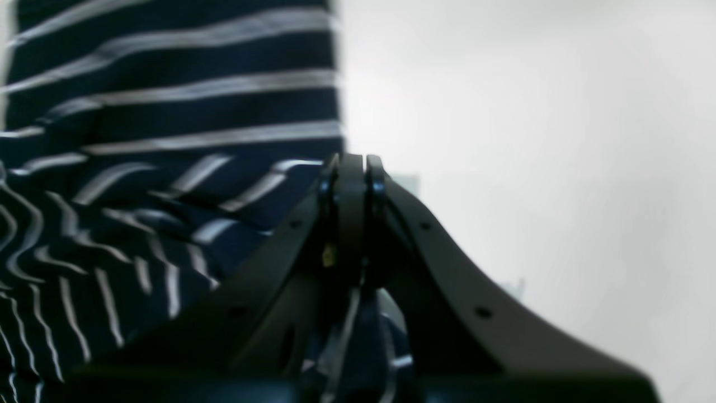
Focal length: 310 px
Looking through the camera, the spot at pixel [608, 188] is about 0.186m away.
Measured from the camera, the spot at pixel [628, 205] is 0.188m away.
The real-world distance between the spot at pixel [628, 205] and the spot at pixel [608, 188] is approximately 0.017m.
